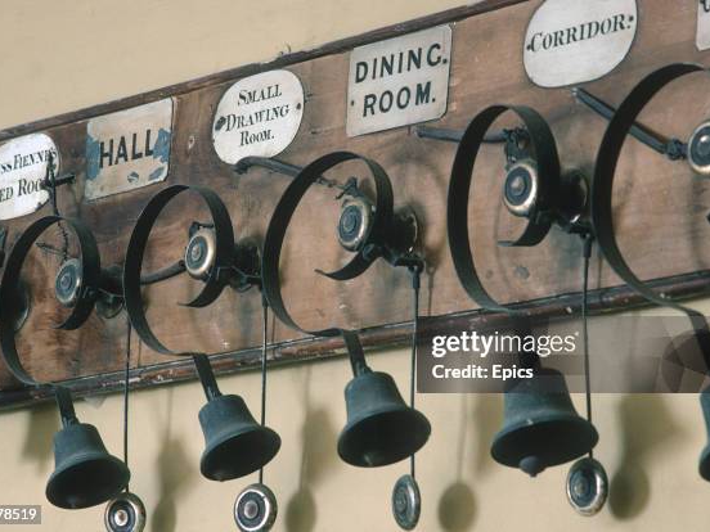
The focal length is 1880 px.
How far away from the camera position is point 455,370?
2424 millimetres

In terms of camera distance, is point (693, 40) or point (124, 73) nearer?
point (693, 40)

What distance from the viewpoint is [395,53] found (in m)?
2.61

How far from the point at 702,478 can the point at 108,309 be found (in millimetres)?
1012

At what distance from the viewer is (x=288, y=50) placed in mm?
2783

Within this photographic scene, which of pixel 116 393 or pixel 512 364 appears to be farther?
pixel 116 393

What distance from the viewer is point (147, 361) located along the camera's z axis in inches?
107

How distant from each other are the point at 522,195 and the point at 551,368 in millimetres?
212

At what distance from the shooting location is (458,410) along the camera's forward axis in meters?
2.42

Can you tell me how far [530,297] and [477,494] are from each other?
256 millimetres

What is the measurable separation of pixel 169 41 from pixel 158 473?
27.6 inches

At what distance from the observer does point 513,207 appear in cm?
229

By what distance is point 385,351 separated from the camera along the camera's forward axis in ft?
8.25

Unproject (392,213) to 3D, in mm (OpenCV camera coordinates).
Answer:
(50, -68, 2453)

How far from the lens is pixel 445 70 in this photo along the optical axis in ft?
8.38

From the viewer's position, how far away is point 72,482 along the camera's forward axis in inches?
101

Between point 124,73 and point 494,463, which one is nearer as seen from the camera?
point 494,463

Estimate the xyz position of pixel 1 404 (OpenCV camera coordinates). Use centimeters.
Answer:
(-54, 21, 287)

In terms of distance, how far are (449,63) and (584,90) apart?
23cm

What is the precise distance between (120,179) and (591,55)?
2.70ft

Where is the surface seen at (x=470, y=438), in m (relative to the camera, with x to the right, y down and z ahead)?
(0.15, 0.22, 2.40)
